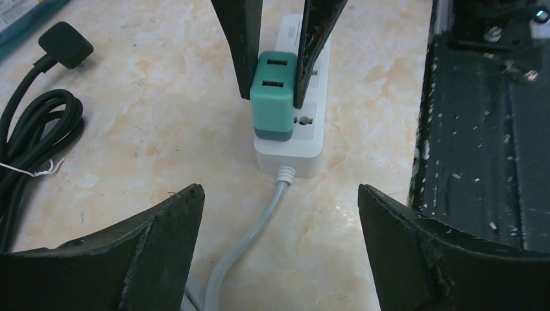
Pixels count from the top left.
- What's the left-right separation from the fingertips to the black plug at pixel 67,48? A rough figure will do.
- Maybe 21cm to the left.
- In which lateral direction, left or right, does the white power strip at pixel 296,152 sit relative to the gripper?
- Right, I think.
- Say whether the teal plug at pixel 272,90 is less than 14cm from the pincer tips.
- yep
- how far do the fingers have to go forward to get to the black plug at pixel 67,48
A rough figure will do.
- About 17cm along the axis.
